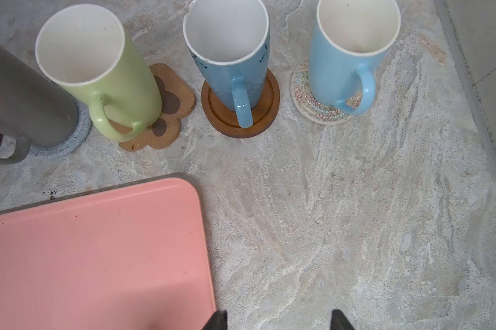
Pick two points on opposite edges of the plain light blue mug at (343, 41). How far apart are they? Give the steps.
Real span ≈ 7.3 cm
Opposite edges: (313, 29), (384, 57)
Apparent span = √((384 - 313)² + (57 - 29)²) = 76 px
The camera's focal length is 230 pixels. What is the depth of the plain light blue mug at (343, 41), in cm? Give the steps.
Distance from the camera = focal length × real span / apparent span = 230 × 7.3 / 76 = 22.1 cm
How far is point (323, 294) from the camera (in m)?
0.278
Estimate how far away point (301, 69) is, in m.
0.327
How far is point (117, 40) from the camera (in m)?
0.240
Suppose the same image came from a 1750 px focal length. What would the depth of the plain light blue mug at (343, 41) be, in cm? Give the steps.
Distance from the camera = focal length × real span / apparent span = 1750 × 7.3 / 76 = 168.1 cm
